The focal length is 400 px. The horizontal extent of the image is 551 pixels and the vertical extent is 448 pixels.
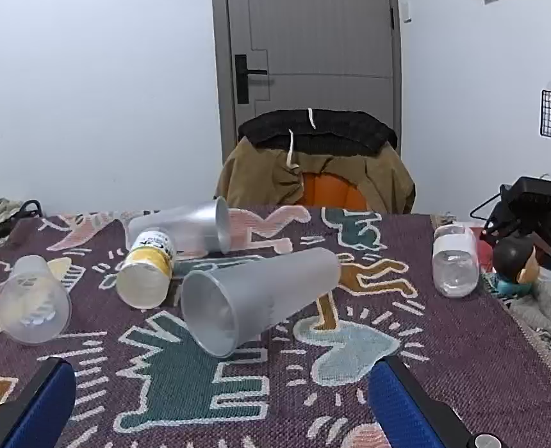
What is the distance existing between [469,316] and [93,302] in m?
0.468

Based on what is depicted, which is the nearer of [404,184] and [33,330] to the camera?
[33,330]

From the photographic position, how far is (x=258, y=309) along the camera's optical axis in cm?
36.2

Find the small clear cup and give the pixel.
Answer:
[36,302]

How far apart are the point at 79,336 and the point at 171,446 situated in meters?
0.195

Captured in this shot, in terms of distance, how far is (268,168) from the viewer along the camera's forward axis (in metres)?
1.218

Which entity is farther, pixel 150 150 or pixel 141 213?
pixel 150 150

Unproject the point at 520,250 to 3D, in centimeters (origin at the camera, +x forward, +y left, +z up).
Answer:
(42.5, -30.8, -2.7)

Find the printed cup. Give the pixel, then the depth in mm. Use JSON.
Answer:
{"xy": [147, 270], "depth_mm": 433}

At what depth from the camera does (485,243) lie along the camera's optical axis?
1.854ft

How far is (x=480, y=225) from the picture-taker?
68.9 centimetres

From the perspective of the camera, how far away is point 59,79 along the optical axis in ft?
5.535

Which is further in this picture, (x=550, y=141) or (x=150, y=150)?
(x=150, y=150)

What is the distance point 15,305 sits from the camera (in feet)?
1.142

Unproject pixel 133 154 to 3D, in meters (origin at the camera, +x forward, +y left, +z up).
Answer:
(1.859, 0.697, 0.353)

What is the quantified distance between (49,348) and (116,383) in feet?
0.348

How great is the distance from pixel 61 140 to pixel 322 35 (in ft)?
4.594

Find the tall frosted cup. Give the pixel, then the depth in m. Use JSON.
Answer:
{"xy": [252, 298], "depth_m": 0.360}

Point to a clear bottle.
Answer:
(455, 260)

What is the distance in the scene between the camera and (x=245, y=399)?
1.033 ft

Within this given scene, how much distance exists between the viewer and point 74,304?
0.453 m
